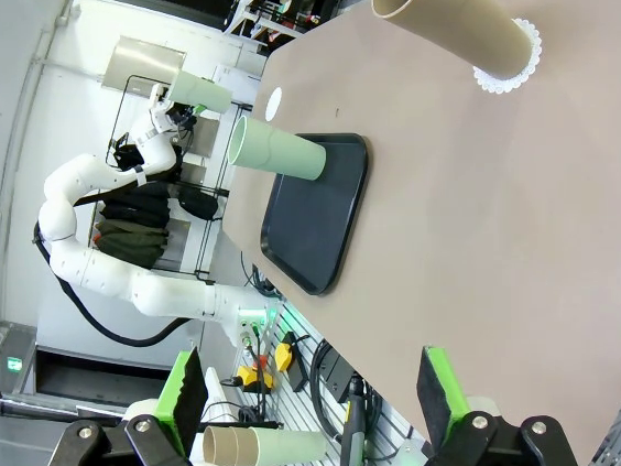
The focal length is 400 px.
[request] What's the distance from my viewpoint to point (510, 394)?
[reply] Roughly 30.6 cm.
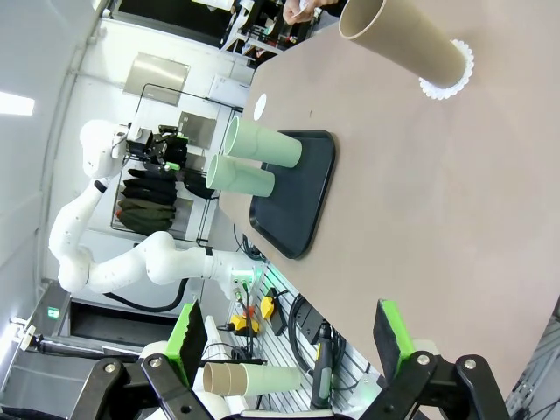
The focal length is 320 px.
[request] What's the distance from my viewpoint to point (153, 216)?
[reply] Roughly 408.8 cm.
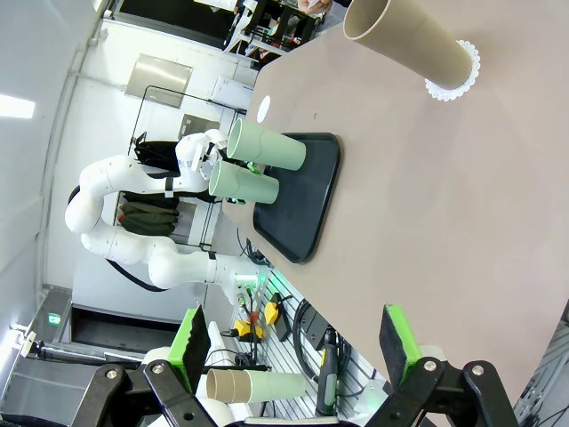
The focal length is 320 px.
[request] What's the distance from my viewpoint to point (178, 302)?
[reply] Roughly 477.6 cm.
